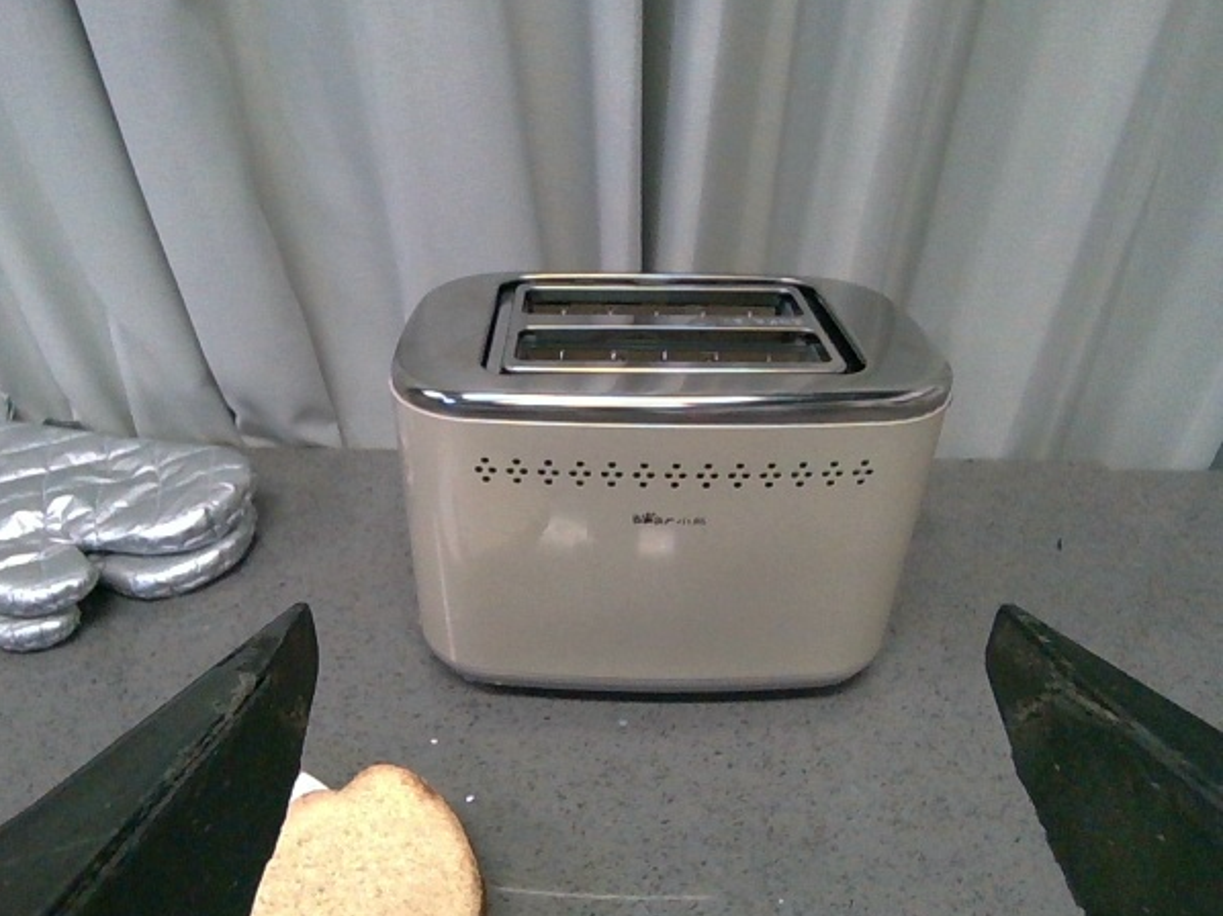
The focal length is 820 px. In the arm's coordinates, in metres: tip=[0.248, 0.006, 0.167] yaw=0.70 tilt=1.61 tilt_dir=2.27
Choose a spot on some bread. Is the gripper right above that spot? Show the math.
Bread: pixel (375, 851)
Going straight down, the gripper lands: below the image
Offset right in the image ≈ -0.090 m
Offset up in the image ≈ 0.131 m
Image right, in the arm's axes = (cos(yaw), sin(yaw)) = (cos(0.70), sin(0.70)) = (0.765, 0.644)
Image up, in the arm's axes = (-sin(yaw), cos(yaw)) = (-0.644, 0.765)
Move = offset right · image right + offset up · image up = -0.090 · (0.765, 0.644) + 0.131 · (-0.644, 0.765) = (-0.153, 0.042) m
New position = tip + move = (0.248, 0.006) + (-0.153, 0.042) = (0.095, 0.048) m
Distance to move = √((-0.153)² + 0.042²) = 0.159 m
Lined up (within 0.02 m)? 0.159 ≥ 0.02, so no
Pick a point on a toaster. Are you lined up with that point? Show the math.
Toaster: pixel (665, 473)
Going straight down, the gripper lands: below the image
Offset right in the image ≈ 0.030 m
Offset up in the image ≈ 0.218 m
Image right, in the arm's axes = (cos(yaw), sin(yaw)) = (cos(0.70), sin(0.70)) = (0.765, 0.644)
Image up, in the arm's axes = (-sin(yaw), cos(yaw)) = (-0.644, 0.765)
Move = offset right · image right + offset up · image up = 0.030 · (0.765, 0.644) + 0.218 · (-0.644, 0.765) = (-0.117, 0.186) m
New position = tip + move = (0.248, 0.006) + (-0.117, 0.186) = (0.131, 0.192) m
Distance to move = √((-0.117)² + 0.186²) = 0.220 m
Lined up (within 0.02 m)? 0.220 ≥ 0.02, so no
